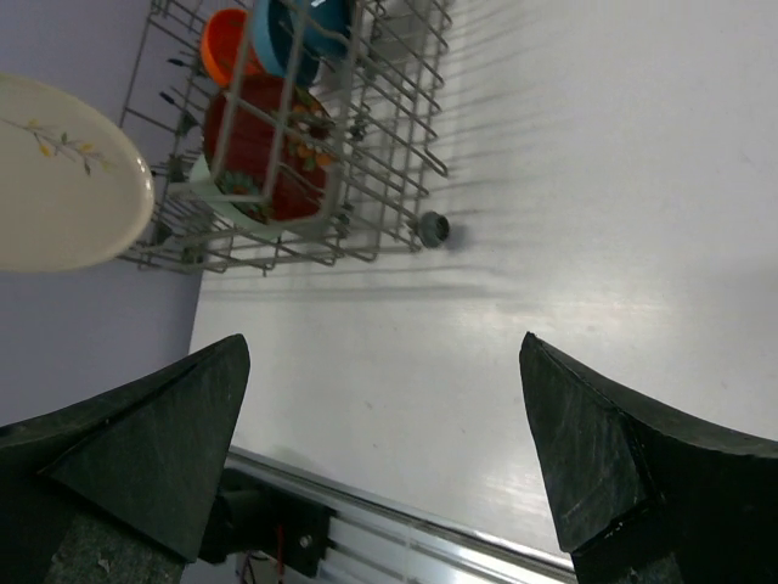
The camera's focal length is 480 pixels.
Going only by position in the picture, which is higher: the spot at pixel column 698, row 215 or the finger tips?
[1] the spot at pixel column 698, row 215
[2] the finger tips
1
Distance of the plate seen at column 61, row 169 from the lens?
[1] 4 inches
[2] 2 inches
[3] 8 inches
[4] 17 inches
4
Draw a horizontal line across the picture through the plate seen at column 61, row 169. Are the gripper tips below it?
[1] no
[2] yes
2
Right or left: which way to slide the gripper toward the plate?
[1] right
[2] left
2
